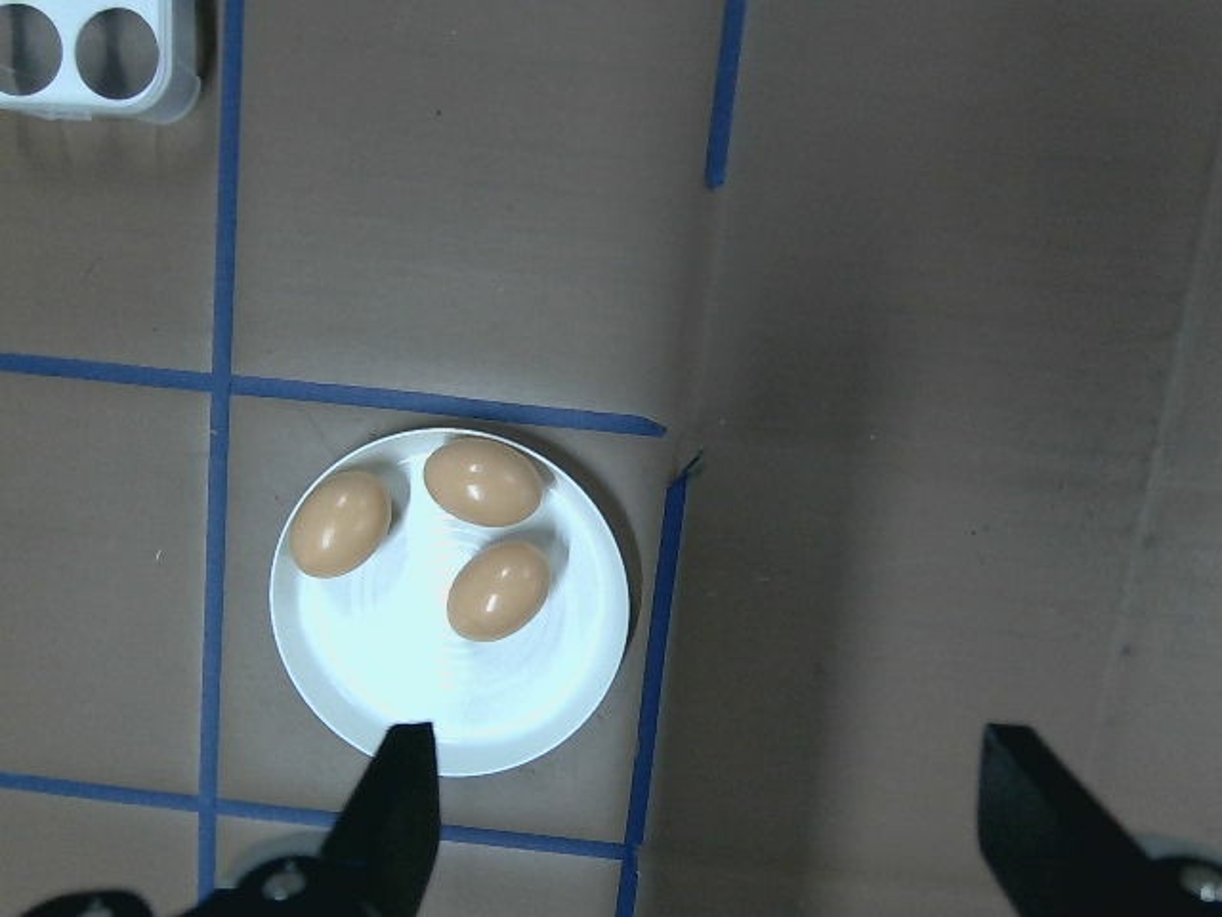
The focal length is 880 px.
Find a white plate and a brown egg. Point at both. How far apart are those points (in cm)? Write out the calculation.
White plate: at (371, 650), depth ≈ 46.6 cm
Brown egg: at (340, 524), depth ≈ 42.3 cm
Gap in the image plane ≈ 7.0 cm
Depth gap = 46.6 - 42.3 = 4.3 cm
Straight-line distance = √(gap in the image plane² + depth gap²) = √(7.0² + 4.3²) = 8.2 cm
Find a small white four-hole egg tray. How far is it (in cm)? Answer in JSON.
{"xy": [62, 37], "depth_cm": 39.7}
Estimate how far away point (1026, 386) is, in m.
0.43
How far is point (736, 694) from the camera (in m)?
0.47
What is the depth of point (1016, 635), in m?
0.46
